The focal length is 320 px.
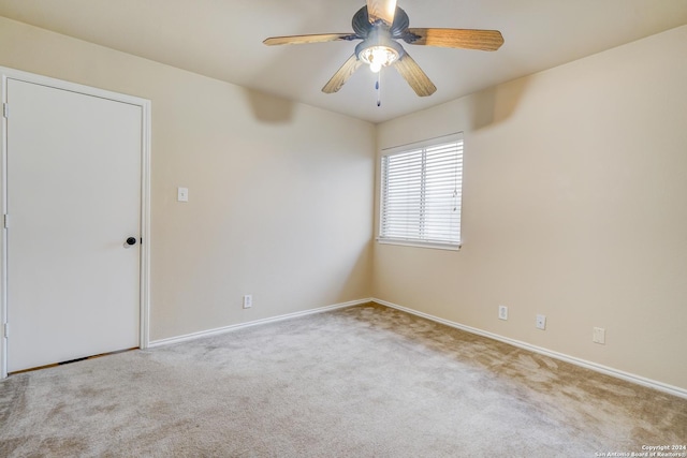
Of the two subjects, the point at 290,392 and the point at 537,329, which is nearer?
the point at 290,392

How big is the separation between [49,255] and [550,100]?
13.3 ft

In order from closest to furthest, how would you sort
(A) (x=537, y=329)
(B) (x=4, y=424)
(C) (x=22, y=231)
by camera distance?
(B) (x=4, y=424) < (C) (x=22, y=231) < (A) (x=537, y=329)

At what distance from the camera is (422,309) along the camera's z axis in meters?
3.75

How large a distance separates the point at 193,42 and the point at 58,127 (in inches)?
45.5

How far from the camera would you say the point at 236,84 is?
123 inches

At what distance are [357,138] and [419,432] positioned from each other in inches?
131

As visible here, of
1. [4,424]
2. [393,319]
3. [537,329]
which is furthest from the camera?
[393,319]

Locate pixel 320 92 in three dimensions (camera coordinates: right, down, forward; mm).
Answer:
(-236, -1392, 3297)

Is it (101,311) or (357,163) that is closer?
(101,311)

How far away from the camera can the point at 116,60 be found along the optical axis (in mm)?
2537

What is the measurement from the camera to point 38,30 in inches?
88.5

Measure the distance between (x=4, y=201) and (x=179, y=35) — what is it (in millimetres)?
1635

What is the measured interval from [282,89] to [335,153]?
1009 millimetres

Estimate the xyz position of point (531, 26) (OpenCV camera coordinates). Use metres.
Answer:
(1.23, -1.32, 2.11)

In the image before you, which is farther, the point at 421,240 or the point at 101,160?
the point at 421,240

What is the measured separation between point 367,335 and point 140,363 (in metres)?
1.91

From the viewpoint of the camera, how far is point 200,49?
8.17 feet

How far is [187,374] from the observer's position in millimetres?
2293

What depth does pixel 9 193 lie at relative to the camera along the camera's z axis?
2189 mm

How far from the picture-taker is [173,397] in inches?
78.8

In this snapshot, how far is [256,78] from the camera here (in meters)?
2.97

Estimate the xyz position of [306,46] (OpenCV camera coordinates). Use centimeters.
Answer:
(-27, -135, 239)
